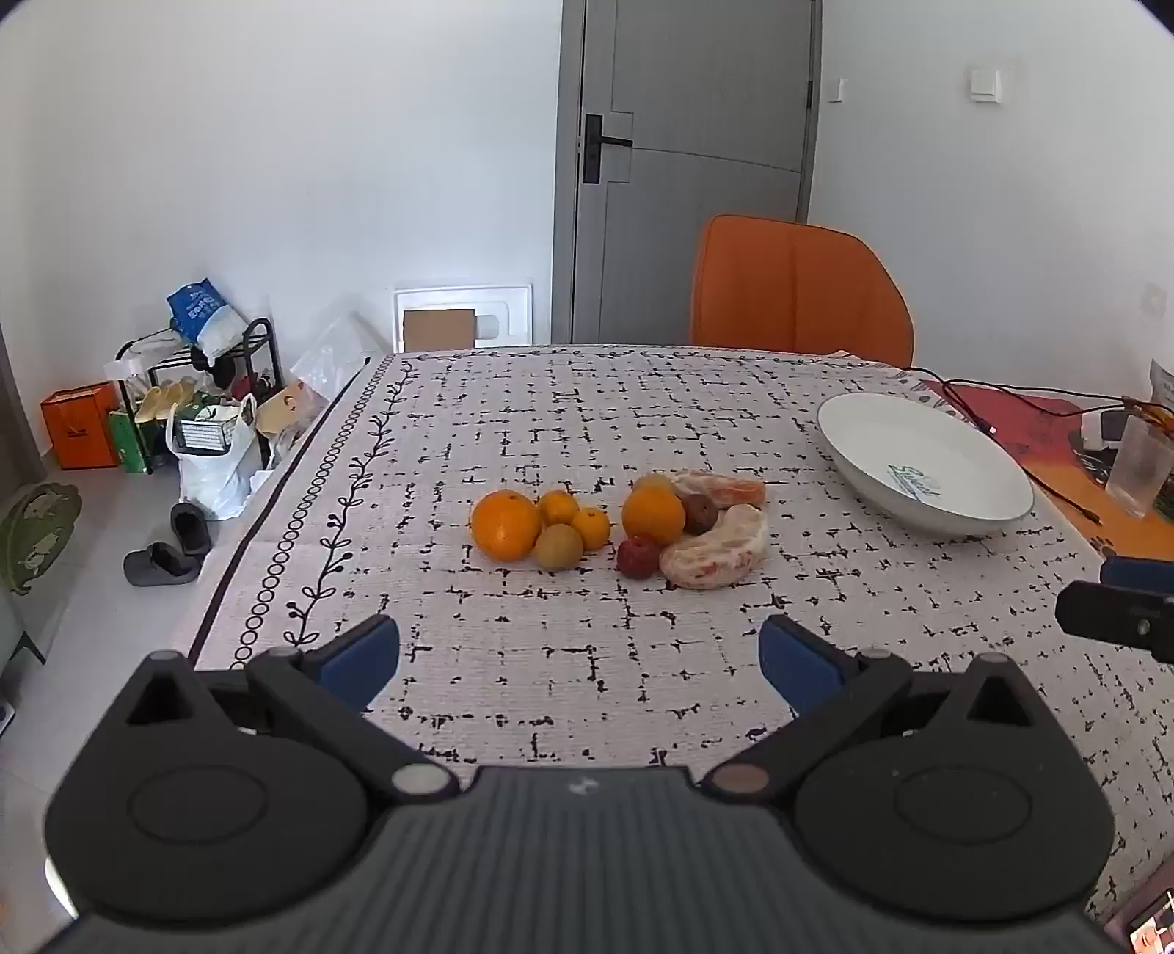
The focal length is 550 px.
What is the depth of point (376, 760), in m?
0.06
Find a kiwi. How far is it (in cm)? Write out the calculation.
Position in the image: (560, 547)
Opposite edges: (545, 570), (572, 529)
Span in pixels = √((572 - 545)² + (570 - 529)²) = 49 px
Real span ≈ 2.7 cm
Distance = focal length × real span / span in pixels = 550 × 2.7 / 49 = 30.3 cm
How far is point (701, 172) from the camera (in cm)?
153.6
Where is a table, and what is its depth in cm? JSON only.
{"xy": [514, 676], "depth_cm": 24.3}
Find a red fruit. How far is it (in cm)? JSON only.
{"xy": [637, 557], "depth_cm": 29.9}
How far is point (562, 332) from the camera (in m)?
1.79
